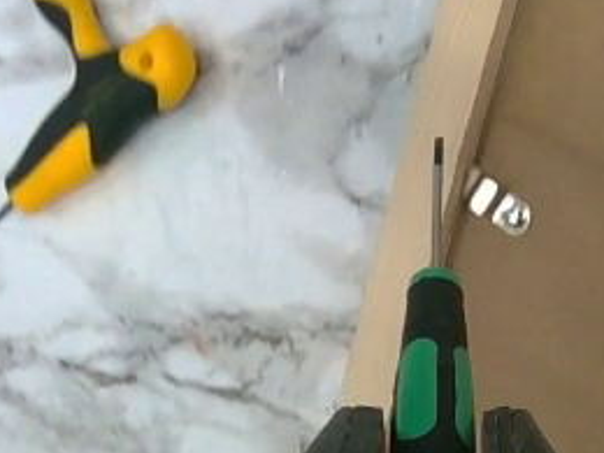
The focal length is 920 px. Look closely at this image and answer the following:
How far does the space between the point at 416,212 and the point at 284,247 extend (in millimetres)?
55

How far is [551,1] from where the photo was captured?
0.209m

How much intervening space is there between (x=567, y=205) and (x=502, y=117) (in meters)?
0.026

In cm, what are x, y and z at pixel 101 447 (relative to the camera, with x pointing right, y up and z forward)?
(-6.4, -7.2, 30.9)

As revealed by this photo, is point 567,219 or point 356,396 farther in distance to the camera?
point 356,396

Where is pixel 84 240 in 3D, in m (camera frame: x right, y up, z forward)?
(-0.066, -0.005, 0.300)

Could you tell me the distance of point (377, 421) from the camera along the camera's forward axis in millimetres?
127

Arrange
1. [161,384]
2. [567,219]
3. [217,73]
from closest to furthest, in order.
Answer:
[567,219] → [217,73] → [161,384]

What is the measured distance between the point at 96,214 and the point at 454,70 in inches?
5.21

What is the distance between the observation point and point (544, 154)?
0.213 metres

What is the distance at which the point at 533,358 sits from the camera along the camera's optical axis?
220 mm

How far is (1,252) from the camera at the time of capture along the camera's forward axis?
31.8cm

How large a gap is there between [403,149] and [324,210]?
0.138ft

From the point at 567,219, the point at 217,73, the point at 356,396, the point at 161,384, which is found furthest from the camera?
the point at 161,384

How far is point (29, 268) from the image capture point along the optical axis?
313mm

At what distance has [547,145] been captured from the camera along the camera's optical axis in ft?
0.698

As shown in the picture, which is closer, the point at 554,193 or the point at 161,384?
the point at 554,193

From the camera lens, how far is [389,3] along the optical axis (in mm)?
240

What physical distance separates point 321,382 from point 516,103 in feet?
0.327

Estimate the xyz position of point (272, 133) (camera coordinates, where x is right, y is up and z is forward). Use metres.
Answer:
(-0.007, 0.025, 0.262)

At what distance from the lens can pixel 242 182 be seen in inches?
10.60

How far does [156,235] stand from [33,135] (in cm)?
4.5

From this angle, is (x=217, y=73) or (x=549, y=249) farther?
(x=217, y=73)
